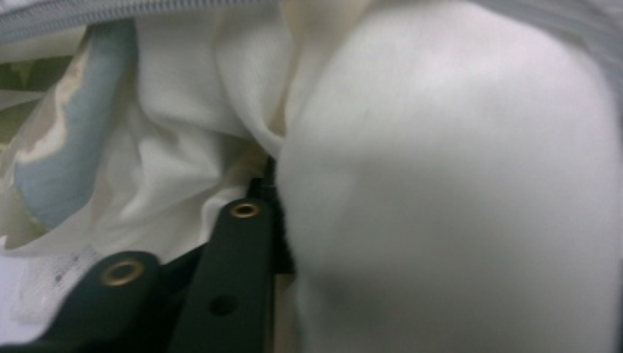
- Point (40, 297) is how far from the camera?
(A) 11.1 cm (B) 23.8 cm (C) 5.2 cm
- A
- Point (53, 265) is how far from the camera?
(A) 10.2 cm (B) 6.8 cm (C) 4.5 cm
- A
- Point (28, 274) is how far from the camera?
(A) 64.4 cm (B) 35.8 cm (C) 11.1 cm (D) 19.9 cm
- C
